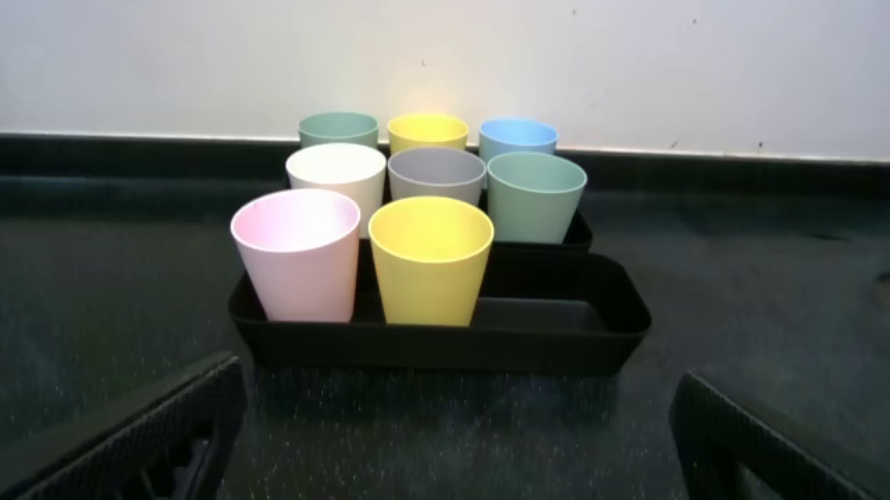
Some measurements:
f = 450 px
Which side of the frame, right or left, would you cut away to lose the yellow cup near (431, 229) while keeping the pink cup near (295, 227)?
right
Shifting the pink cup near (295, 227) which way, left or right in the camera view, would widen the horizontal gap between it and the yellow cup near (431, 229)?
left
